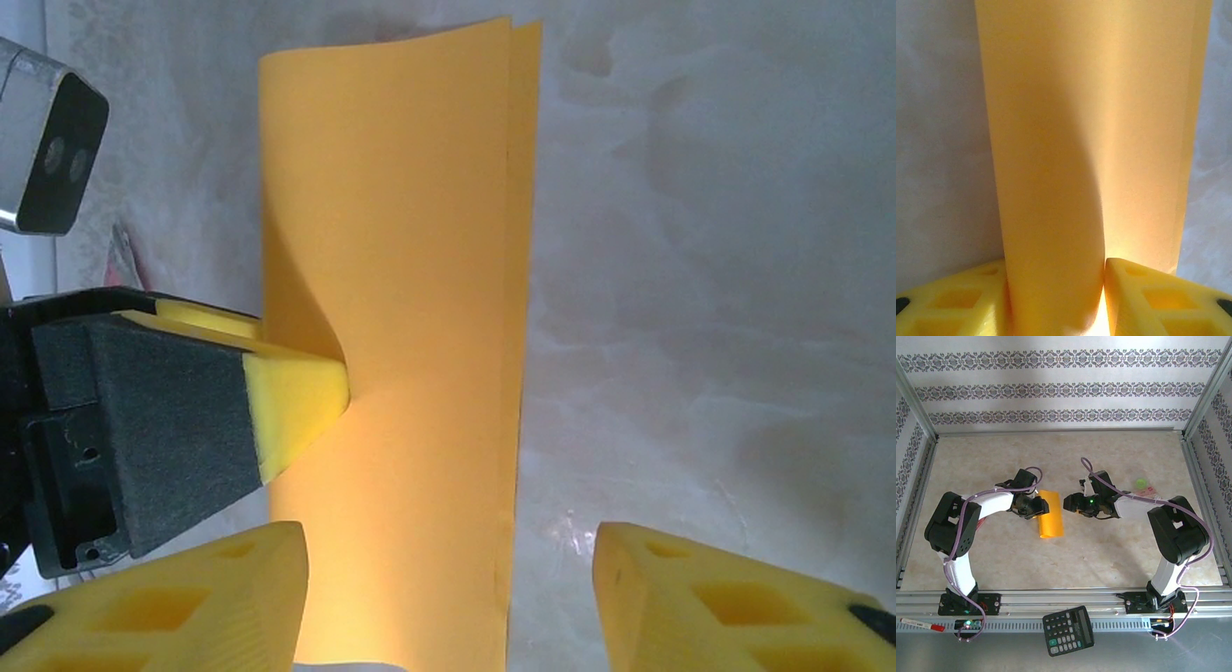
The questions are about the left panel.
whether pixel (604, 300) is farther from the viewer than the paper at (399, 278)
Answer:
No.
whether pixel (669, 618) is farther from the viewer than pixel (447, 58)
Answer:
No.
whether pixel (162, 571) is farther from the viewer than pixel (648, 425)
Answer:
No.
